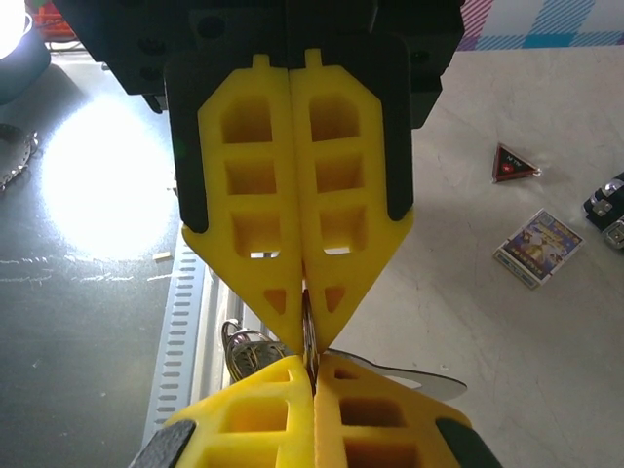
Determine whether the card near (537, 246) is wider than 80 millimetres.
nope
